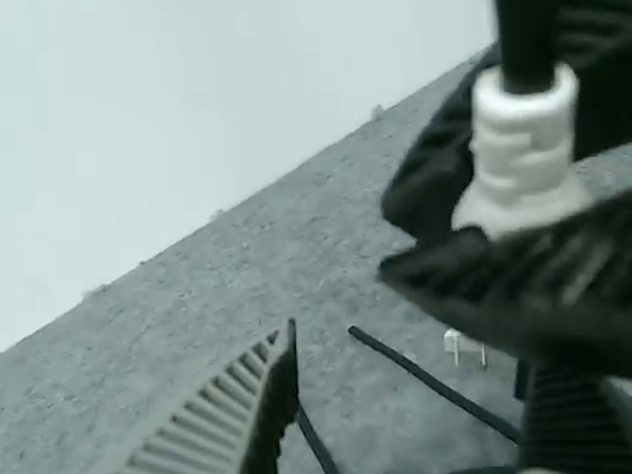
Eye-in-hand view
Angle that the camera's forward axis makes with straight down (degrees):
60°
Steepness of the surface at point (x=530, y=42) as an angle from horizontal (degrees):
61°
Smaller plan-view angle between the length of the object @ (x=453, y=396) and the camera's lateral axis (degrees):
54°
